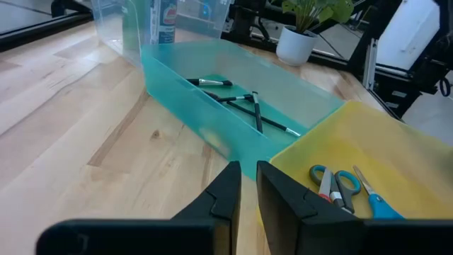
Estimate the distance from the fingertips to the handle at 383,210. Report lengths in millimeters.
Distance is 237 mm.
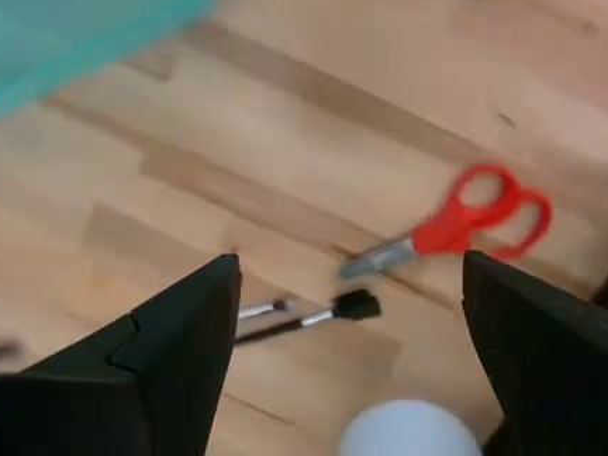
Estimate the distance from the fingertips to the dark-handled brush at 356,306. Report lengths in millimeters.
Distance is 182 mm.
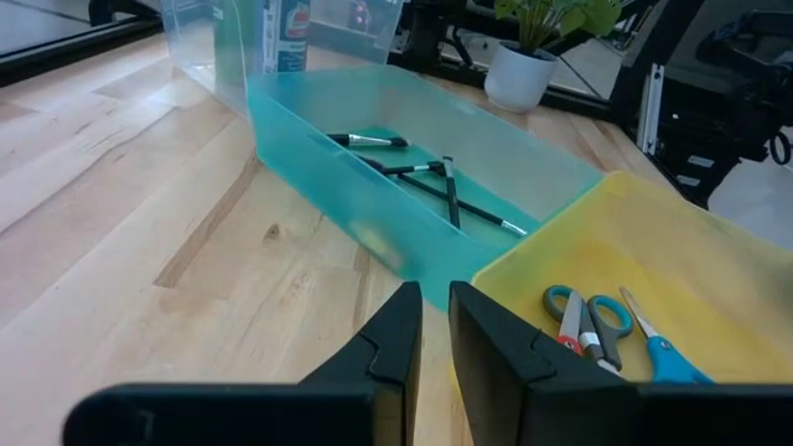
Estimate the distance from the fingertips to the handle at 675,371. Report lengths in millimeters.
Distance is 235 mm.
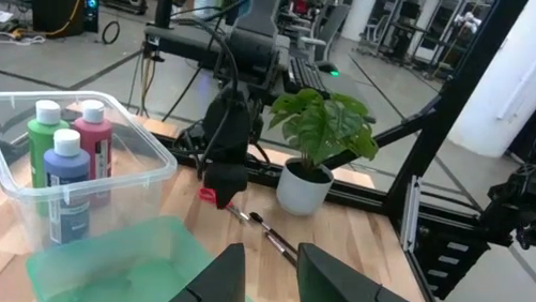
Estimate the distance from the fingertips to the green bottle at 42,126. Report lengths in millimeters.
Distance is 436 mm.
